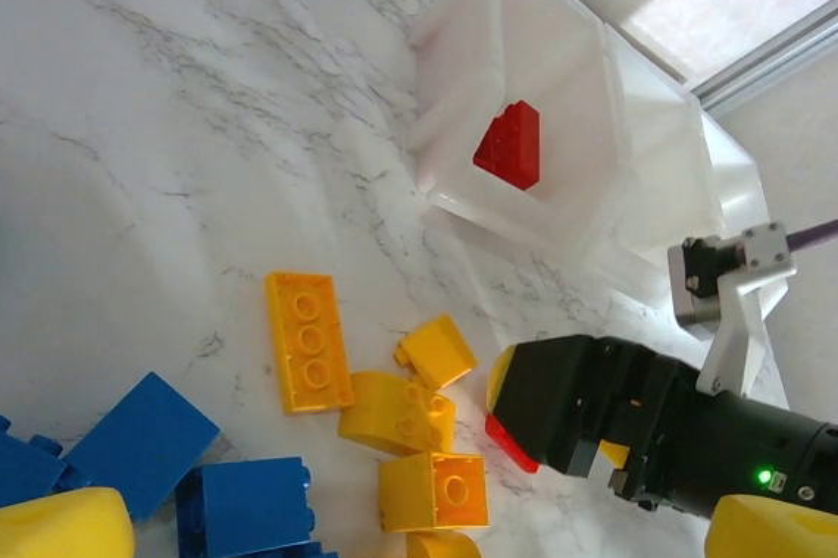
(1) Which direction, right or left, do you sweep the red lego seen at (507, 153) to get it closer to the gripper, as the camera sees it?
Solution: left
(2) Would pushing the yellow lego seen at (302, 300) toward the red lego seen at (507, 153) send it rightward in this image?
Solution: yes
